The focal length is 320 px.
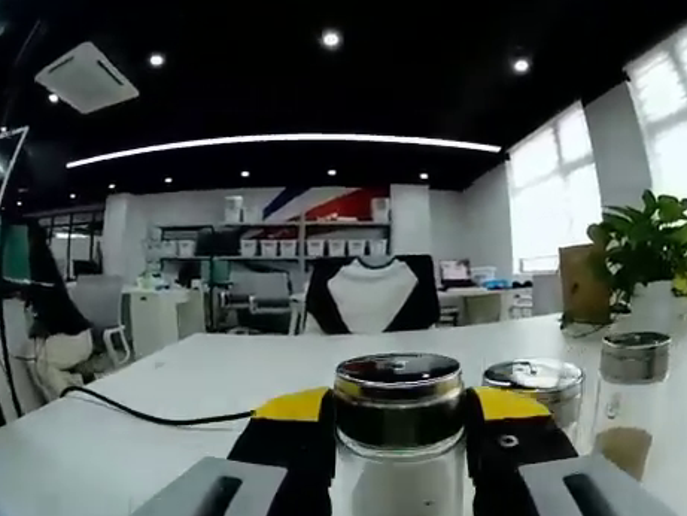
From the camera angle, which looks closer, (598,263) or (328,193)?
(598,263)

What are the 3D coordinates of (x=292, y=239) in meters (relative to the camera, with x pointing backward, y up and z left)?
(-5.070, 0.298, 0.832)

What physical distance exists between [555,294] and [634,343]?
6.218 feet

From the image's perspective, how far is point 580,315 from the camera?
736mm

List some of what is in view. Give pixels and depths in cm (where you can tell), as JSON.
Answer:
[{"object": "potted plant", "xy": [646, 246], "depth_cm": 48.7}, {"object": "black cable", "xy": [140, 415]}, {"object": "small glass seasoning bottle", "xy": [397, 488]}]

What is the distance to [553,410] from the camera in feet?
0.334

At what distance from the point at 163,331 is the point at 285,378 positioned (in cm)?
282.7

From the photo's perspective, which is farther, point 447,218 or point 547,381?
point 447,218

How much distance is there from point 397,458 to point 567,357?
0.576m

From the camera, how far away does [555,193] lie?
2839 millimetres

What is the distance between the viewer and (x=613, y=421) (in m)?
0.122

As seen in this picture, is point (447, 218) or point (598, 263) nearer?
point (598, 263)

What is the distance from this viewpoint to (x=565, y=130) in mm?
2529

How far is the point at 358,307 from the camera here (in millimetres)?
1061

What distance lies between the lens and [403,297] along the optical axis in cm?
103.1

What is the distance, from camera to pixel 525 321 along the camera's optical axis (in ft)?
3.013

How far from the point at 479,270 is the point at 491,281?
19.2cm

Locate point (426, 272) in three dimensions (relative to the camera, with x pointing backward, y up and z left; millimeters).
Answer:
(-1038, -49, -283)
